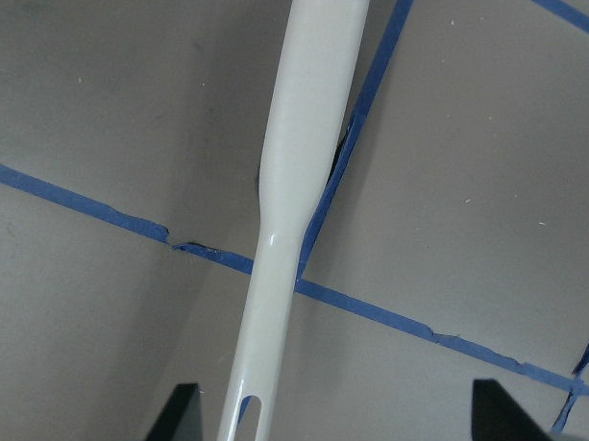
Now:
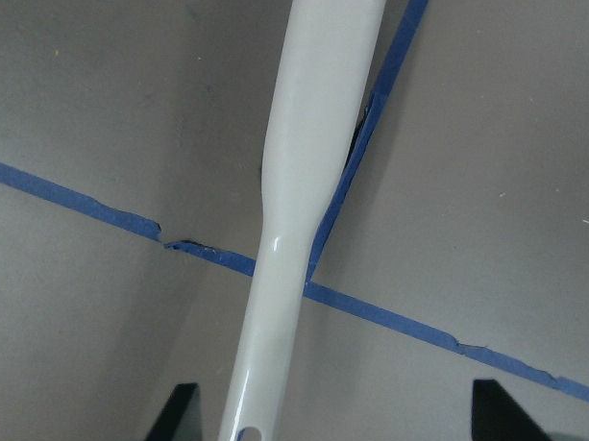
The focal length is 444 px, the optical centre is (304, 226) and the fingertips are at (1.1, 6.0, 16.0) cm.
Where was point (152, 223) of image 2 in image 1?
[161, 227]
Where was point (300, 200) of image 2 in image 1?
[292, 204]
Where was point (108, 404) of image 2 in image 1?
[119, 392]
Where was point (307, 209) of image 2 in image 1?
[298, 212]
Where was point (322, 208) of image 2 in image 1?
[312, 209]
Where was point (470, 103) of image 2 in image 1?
[437, 121]
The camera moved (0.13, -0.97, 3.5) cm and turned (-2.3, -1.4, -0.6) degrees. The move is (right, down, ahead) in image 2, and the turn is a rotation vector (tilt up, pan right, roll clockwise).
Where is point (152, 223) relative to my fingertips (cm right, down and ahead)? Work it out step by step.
In image 1: (161, 227)
Lens distortion: small
Corrected for the turn = (161, 227) rotated by (2.3, 1.4, 0.6) degrees = (173, 208)
Parallax in x = 173 − 152 = 21 px
Pixels from centre = 173 − 304 = -131 px
Depth = (focal length × move right − pixels from centre × move ahead) ÷ parallax = (444 × 0.13 − (-131) × 3.5) ÷ 21 = (57.72 − (-458.5)) ÷ 21 = 516.22 ÷ 21 = 24.6 cm
Right of the camera = (x − centre x) × depth ÷ focal length = (152 − 304) × 24.6 ÷ 444 = -8.4 cm
Down from the camera = (y − centre y) × depth ÷ focal length = (223 − 226) × 24.6 ÷ 444 = -0.2 cm
From the fingertips = (right, down, depth) − fingertips = (-8.4, -0.2, 24.6) − (1.1, 6.0, 16.0) = (-9.5, -6.2, 8.6) cm
Between the fingers? no
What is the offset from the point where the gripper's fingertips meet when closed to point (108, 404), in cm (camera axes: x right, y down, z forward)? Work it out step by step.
In image 1: (119, 392)
Lens distortion: small
Corrected for the turn = (119, 392) rotated by (2.3, 1.4, 0.6) degrees = (132, 369)
Parallax in y = 369 − 404 = -35 px
Pixels from centre = 369 − 226 = 143 px
Depth = (focal length × move down − pixels from centre × move ahead) ÷ parallax = (444 × (-0.97) − 143 × 3.5) ÷ (-35) = (-430.68 − 500.5) ÷ (-35) = -931.18 ÷ (-35) = 26.6 cm
Right of the camera = (x − centre x) × depth ÷ focal length = (108 − 304) × 26.6 ÷ 444 = -11.7 cm
Down from the camera = (y − centre y) × depth ÷ focal length = (404 − 226) × 26.6 ÷ 444 = 10.7 cm
From the fingertips = (right, down, depth) − fingertips = (-11.7, 10.7, 26.6) − (1.1, 6.0, 16.0) = (-12.8, 4.7, 10.6) cm
Between the fingers? no
